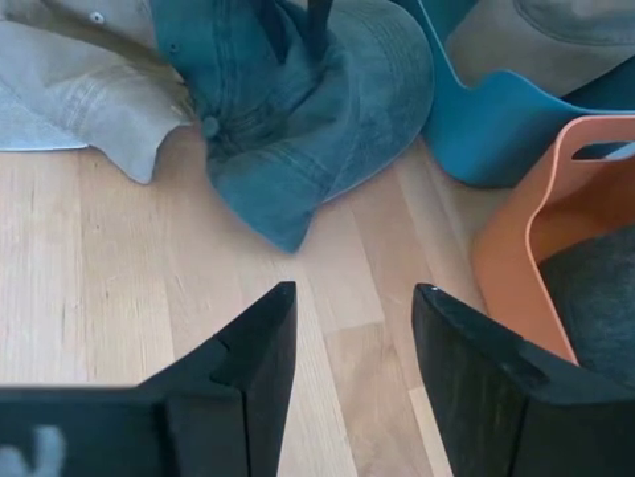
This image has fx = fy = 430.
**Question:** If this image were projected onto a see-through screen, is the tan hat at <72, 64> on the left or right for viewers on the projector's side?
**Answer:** left

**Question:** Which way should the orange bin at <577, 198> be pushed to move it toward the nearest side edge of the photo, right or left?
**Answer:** right

